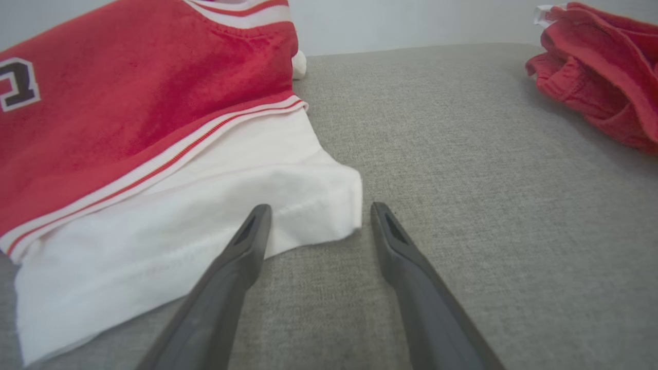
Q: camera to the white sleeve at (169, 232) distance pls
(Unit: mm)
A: Approximately 100 mm.
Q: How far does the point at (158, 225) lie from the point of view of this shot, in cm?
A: Approximately 10 cm.
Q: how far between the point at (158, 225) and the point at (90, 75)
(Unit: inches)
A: Straight line: 4 in.
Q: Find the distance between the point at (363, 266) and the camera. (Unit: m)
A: Somewhere near 0.10 m.
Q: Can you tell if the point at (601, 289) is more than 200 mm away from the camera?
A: no
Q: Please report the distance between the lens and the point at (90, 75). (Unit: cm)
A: I'd say 13 cm.
